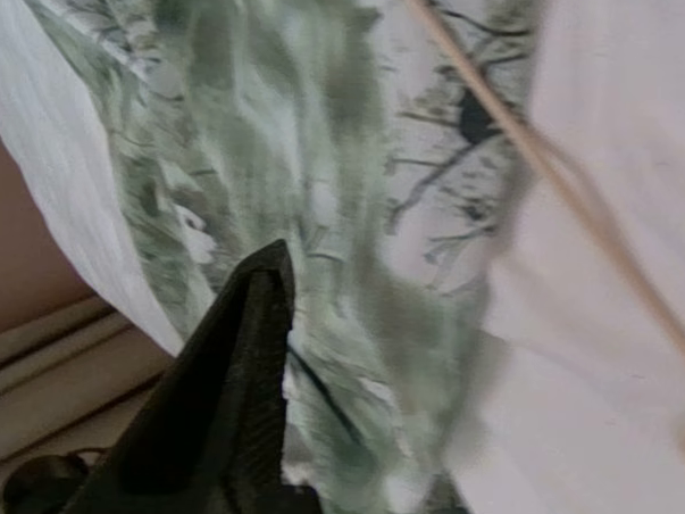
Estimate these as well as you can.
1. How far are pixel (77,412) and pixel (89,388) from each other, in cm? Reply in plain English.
Between pixel (77,412) and pixel (89,388), the distance is 5.8 cm.
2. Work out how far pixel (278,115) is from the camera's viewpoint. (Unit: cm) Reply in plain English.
Looking through the camera, pixel (278,115) is about 27.8 cm away.
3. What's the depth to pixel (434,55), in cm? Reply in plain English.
Pixel (434,55) is at a depth of 19.1 cm.
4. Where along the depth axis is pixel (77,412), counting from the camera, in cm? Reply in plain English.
The camera sees pixel (77,412) at a depth of 167.4 cm.
